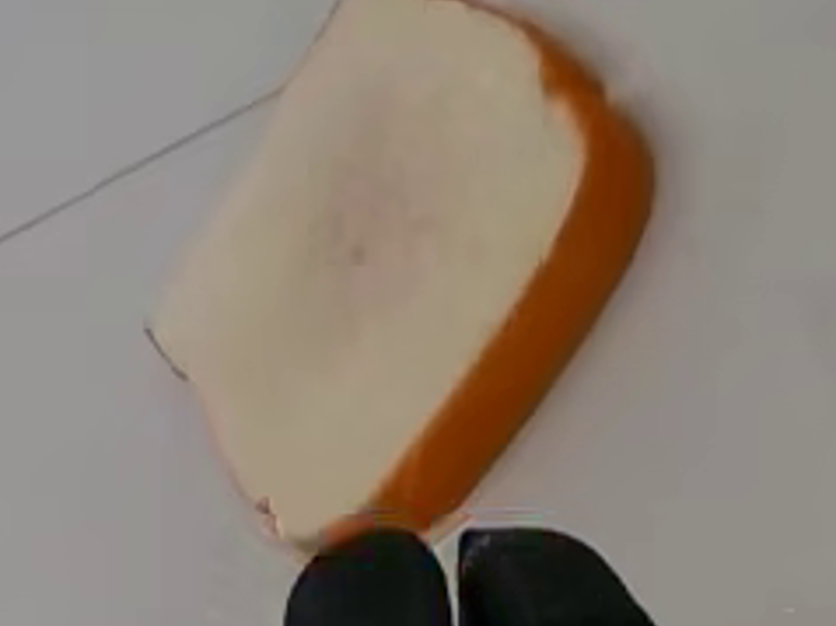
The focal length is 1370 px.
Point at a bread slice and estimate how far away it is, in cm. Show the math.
Location: (431, 229)
Edges: (255, 499), (543, 36)
Size in the image = √((543 - 255)² + (499 - 36)²) = 545 px
True size ≈ 10.6 cm
Depth = focal length · true size / size in the image = 1370 · 10.6 / 545 = 26.6 cm
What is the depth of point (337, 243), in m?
0.292
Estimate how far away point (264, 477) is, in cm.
28.0
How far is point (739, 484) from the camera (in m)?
0.195
